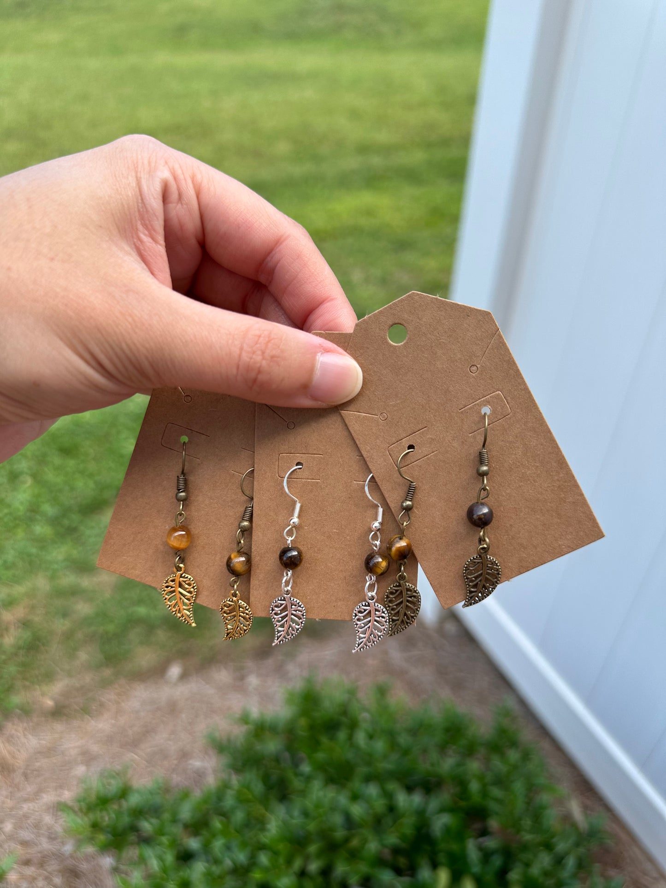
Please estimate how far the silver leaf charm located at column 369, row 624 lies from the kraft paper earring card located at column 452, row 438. 0.056 meters
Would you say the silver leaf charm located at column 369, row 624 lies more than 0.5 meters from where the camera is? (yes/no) no
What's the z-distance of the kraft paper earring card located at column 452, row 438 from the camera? 0.253 meters
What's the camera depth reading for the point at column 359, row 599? 0.262 meters
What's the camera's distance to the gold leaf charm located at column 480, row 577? 0.253 meters
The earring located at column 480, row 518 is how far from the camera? 0.248 meters
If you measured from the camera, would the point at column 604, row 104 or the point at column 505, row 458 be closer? the point at column 505, row 458
